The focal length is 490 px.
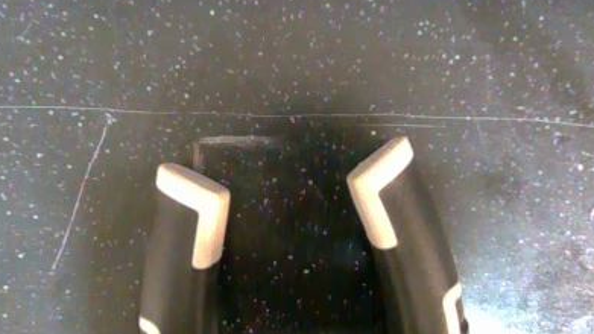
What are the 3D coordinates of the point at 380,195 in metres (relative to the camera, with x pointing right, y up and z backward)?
(0.013, -0.005, -0.077)

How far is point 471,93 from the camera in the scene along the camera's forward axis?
9.5 cm

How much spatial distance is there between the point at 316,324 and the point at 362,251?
0.055 feet

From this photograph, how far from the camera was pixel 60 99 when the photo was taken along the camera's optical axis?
0.305ft

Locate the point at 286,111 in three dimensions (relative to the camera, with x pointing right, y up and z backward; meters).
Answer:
(-0.002, 0.010, -0.093)

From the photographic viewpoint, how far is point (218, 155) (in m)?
0.093

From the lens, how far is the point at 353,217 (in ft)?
0.306

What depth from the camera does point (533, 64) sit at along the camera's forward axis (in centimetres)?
9.6

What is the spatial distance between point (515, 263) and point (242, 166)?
0.056 metres

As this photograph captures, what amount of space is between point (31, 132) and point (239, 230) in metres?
0.043

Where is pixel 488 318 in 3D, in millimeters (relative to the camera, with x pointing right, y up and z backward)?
(38, -30, -94)

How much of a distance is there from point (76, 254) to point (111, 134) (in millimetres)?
24

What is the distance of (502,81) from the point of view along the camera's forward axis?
0.095 m

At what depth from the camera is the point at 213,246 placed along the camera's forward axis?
80 mm

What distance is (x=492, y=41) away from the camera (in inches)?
3.75

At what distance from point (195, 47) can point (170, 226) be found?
0.114 feet

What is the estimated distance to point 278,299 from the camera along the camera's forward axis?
3.67 inches

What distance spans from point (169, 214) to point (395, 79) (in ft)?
0.159
